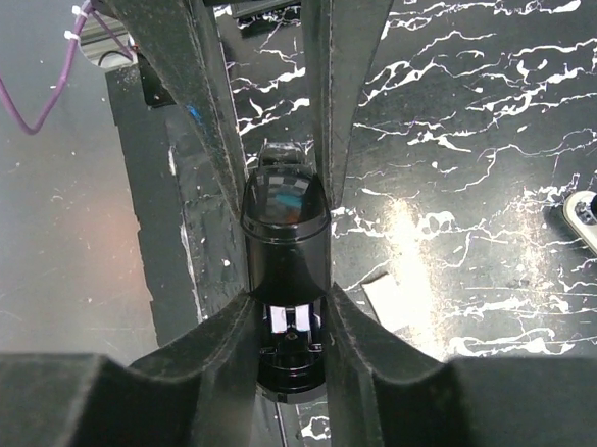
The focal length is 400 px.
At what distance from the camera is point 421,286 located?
0.416 metres

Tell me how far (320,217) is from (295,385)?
57mm

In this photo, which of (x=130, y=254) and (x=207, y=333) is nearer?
(x=207, y=333)

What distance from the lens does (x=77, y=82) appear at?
1.539 feet

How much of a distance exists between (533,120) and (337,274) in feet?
0.843

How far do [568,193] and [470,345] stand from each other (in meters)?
0.184

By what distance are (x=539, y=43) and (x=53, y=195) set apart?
561mm

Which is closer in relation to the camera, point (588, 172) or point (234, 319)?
point (234, 319)

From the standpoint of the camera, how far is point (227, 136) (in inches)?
4.61

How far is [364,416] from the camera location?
5.5 cm

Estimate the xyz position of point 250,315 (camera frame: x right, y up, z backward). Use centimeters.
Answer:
(-1.3, -2.5, -10.6)

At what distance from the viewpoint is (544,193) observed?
409 mm

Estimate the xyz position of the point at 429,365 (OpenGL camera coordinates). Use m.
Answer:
(0.023, -0.025, -0.071)

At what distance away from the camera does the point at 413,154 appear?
42.4 cm

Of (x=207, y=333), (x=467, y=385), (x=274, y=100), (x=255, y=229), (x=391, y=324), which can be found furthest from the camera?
(x=274, y=100)

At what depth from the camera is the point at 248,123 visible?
1.458 feet

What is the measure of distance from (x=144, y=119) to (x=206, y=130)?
38.5 cm

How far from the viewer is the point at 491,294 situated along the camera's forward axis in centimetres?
40.9

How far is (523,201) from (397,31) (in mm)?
223

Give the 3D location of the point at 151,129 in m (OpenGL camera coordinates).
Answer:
(-0.167, 0.107, -0.456)

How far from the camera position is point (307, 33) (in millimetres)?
111

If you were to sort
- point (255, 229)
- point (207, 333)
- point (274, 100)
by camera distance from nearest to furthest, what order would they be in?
point (207, 333)
point (255, 229)
point (274, 100)

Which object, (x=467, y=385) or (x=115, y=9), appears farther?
(x=115, y=9)
